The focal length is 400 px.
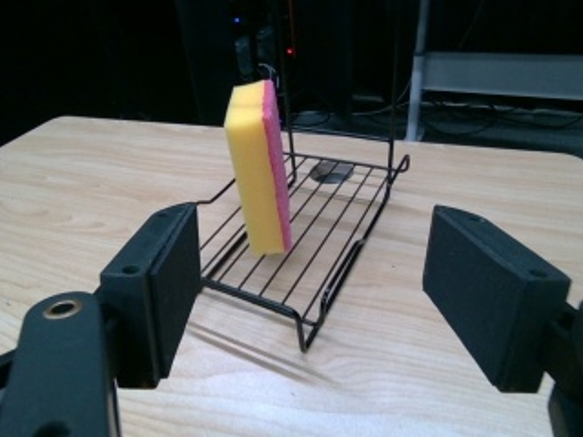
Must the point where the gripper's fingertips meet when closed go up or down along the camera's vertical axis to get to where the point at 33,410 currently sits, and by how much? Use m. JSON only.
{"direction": "down", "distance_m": 0.016}

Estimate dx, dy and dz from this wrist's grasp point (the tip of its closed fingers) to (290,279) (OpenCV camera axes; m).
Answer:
(-0.007, 0.044, 0.213)

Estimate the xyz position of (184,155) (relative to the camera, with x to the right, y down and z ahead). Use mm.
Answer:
(-143, -84, 525)

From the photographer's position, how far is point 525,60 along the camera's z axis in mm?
1357

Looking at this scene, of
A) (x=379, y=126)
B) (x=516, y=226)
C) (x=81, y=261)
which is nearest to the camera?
(x=516, y=226)

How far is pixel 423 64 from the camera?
1450mm

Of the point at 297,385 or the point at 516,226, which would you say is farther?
the point at 516,226

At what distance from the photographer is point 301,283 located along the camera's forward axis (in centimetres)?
32.2

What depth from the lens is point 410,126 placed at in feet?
5.214

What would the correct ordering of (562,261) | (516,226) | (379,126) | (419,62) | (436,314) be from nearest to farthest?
(436,314)
(562,261)
(516,226)
(419,62)
(379,126)

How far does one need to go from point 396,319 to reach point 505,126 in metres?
1.738

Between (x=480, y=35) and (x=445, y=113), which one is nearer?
(x=480, y=35)

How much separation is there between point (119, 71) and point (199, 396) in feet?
4.620

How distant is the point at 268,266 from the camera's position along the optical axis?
0.340 metres

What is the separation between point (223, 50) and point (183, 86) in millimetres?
202

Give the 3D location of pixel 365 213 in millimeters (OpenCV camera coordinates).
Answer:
(70, -4, 380)

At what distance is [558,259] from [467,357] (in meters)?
0.122

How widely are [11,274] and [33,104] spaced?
989mm

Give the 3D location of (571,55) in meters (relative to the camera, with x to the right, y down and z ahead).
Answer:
(0.910, -0.532, 1.309)

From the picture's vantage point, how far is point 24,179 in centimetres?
52.9

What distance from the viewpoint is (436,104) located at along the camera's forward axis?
6.214ft

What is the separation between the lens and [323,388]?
249mm

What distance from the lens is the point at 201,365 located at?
0.272 m

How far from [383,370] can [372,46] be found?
1.860 meters

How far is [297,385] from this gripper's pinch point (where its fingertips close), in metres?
0.173

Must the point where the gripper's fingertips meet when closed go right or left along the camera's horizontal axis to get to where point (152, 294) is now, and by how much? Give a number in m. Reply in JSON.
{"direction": "left", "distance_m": 0.031}
